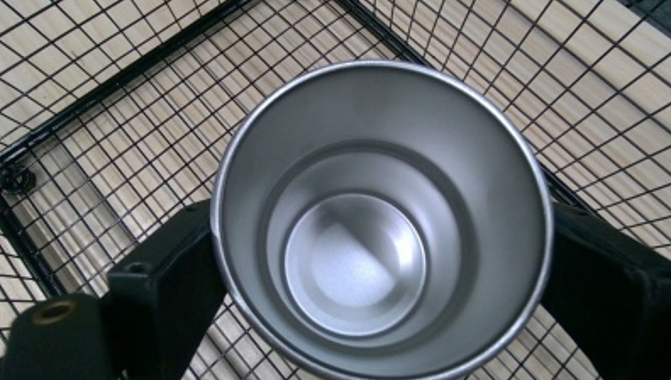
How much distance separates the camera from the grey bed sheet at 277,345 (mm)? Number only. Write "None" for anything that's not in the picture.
None
